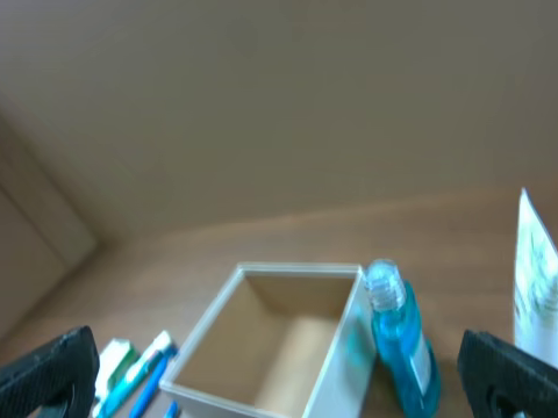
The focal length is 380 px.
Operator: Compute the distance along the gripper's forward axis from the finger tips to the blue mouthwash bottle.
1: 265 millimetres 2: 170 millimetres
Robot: 2: 170 millimetres
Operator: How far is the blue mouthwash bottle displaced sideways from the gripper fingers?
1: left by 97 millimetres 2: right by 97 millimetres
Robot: 2: right by 97 millimetres
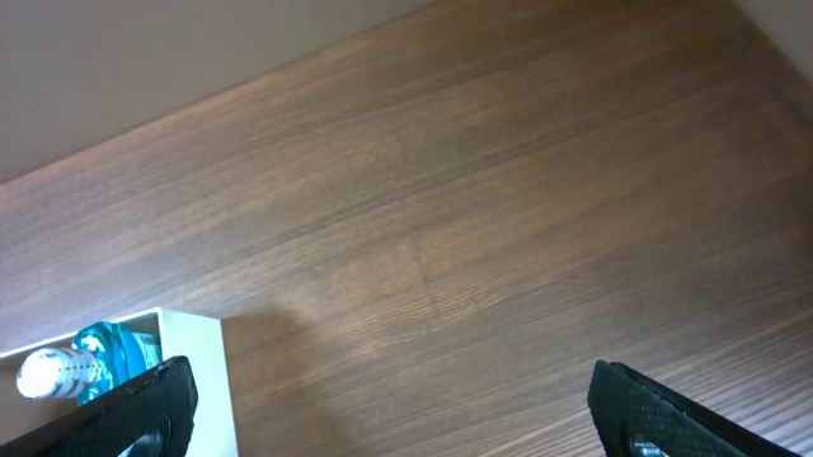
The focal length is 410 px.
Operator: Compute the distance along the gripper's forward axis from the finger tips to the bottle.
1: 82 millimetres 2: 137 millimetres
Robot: 2: 137 millimetres
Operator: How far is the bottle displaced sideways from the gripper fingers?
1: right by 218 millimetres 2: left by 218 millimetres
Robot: 2: left by 218 millimetres
